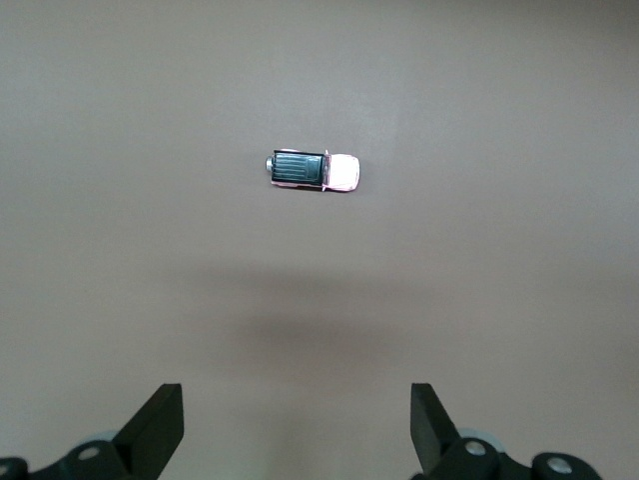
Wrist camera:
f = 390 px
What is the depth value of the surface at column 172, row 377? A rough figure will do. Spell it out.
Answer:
Sixty-two centimetres.
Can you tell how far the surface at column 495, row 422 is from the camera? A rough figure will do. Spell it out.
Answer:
Sixty-two centimetres.
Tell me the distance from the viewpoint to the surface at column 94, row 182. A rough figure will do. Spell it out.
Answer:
Fifty-eight centimetres.
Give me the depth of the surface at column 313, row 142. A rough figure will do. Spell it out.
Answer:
Fifty-seven centimetres.
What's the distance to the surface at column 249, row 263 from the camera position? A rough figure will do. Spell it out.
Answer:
Fifty-nine centimetres.
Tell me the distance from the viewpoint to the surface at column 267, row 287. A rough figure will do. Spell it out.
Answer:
Sixty centimetres.
